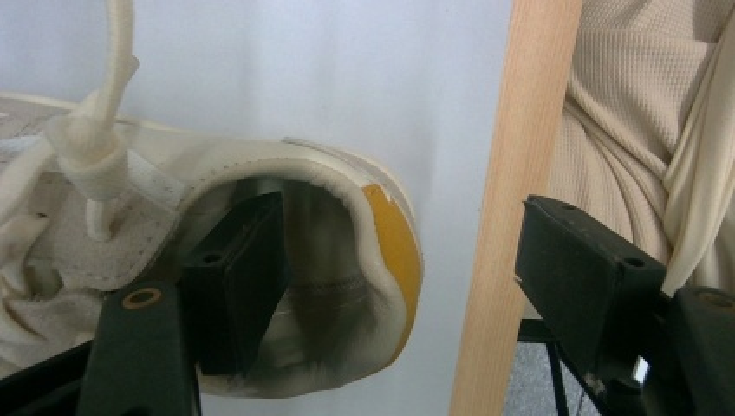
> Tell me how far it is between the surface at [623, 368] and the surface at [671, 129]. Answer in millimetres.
162 mm
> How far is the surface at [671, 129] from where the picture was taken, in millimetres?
Its depth is about 181 mm.
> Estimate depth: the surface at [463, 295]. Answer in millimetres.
155 mm or so.
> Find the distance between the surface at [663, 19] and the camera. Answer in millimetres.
Somewhere near 174 mm.
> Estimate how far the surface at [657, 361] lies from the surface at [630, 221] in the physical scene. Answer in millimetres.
I'd say 166 mm.
